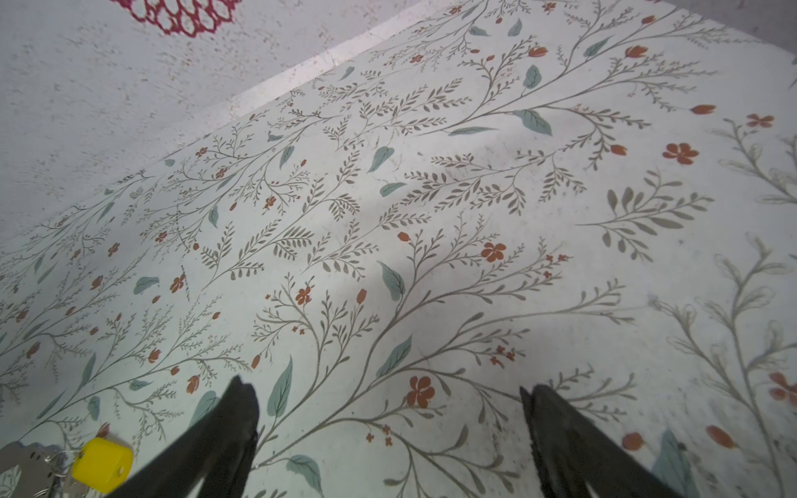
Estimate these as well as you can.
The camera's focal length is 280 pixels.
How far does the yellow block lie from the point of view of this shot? 18.7 cm
